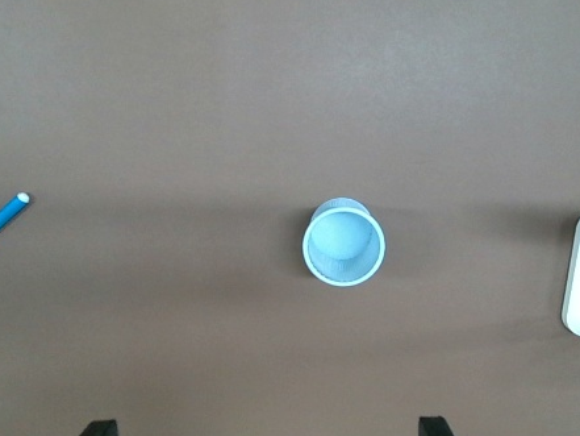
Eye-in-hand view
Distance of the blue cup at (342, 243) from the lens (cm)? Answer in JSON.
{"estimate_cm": 64.2}
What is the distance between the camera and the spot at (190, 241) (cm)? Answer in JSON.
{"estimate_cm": 66.2}
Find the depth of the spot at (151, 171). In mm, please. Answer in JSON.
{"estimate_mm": 648}
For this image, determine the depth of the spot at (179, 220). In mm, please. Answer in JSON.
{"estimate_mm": 657}
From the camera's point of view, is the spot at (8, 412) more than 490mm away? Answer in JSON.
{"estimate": true}
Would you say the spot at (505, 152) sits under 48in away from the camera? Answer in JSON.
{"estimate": true}
